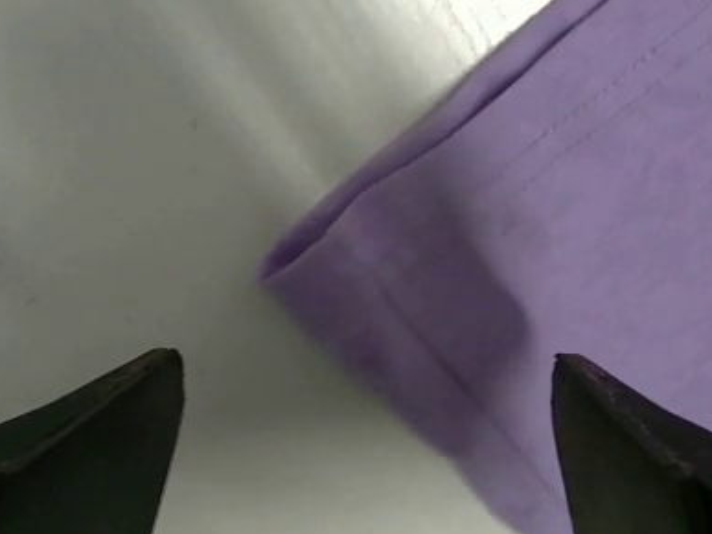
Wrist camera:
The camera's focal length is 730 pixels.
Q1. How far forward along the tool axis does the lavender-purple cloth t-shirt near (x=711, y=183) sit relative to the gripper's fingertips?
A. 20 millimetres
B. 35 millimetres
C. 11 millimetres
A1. B

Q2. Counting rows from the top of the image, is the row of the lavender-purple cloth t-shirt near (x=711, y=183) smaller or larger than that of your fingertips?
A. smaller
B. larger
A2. A

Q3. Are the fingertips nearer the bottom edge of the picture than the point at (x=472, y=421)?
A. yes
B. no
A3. B

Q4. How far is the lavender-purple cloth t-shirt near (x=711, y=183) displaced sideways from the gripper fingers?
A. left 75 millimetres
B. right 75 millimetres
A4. B

